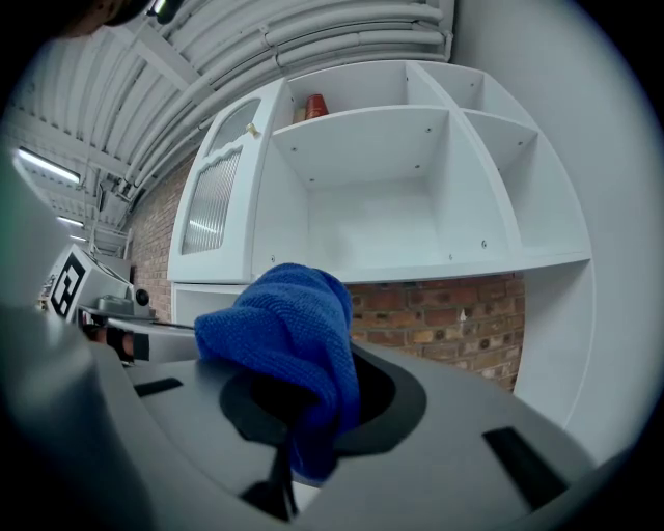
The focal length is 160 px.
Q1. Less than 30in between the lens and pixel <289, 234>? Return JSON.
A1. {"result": true}

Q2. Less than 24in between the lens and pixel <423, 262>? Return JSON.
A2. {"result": true}

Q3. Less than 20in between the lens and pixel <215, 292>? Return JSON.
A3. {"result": true}

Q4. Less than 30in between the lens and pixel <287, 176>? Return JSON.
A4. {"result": true}

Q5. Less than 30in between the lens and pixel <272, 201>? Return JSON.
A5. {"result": true}

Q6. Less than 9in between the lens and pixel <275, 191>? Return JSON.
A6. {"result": false}

